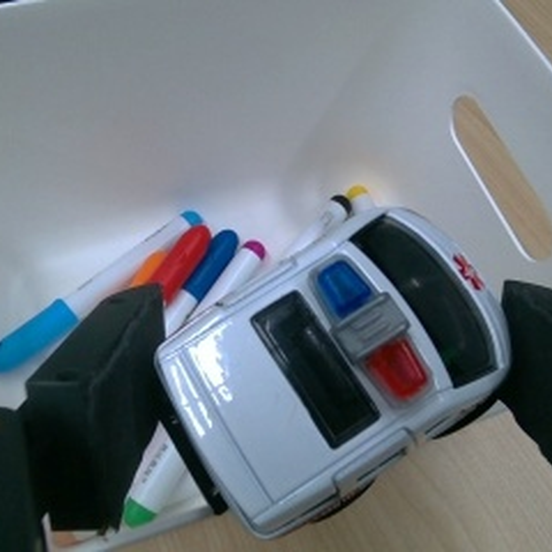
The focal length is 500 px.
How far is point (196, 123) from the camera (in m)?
0.256
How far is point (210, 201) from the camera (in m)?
0.305
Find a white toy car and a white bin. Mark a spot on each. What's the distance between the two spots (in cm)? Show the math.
White toy car: pixel (330, 373), depth: about 7.9 cm
White bin: pixel (146, 104), depth: about 23.7 cm
Difference across the image: about 12.2 cm
Depth difference = 23.7 - 7.9 = 15.8 cm
Total distance = sqrt(difference across the image^2 + depth difference^2) = sqrt(12.2^2 + 15.8^2) = 20.0 cm
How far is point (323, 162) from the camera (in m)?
0.305
